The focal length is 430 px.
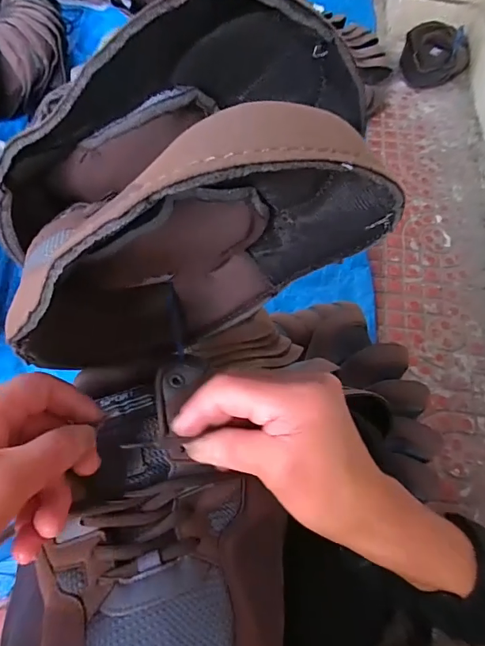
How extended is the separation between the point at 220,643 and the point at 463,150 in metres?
1.205

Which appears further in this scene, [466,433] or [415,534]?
[466,433]

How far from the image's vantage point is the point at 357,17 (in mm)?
1300

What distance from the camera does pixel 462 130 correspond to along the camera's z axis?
110.9 cm

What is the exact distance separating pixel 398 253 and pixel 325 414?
852mm

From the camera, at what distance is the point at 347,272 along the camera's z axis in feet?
2.959

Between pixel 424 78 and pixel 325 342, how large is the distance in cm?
100.0

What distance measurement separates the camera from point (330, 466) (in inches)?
7.39

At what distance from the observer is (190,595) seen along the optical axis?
201mm

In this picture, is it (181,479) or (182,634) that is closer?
(182,634)

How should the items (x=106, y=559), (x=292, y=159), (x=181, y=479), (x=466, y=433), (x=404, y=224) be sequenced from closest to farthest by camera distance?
(x=292, y=159) < (x=106, y=559) < (x=181, y=479) < (x=466, y=433) < (x=404, y=224)

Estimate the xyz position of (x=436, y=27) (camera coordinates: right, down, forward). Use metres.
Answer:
(0.540, -0.821, 1.189)

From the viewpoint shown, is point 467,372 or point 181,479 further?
point 467,372

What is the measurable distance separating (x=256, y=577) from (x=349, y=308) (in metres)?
0.461

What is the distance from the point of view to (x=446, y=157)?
107.5 centimetres

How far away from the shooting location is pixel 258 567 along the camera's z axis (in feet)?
0.741

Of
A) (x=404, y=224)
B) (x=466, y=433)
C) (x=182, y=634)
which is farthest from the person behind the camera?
(x=404, y=224)

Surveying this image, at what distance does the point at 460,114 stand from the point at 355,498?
4.131 feet

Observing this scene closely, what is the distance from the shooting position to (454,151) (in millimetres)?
1078

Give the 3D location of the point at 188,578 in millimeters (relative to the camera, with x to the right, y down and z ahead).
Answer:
(-26, 122, 206)

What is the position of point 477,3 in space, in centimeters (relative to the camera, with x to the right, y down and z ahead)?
(64.7, -88.2, 118.1)

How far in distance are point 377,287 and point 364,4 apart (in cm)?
95.4

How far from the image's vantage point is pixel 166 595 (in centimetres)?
20.0
